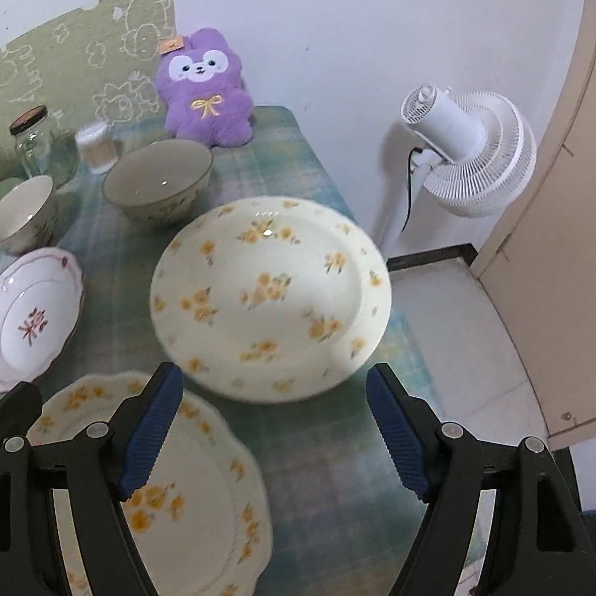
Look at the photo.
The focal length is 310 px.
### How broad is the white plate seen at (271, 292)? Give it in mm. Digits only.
202

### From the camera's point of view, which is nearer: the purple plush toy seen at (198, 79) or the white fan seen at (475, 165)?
purple plush toy

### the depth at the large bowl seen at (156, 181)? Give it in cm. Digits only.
33.8

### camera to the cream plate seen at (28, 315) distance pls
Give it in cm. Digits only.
27.1

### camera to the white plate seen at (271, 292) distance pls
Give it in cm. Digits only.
28.4

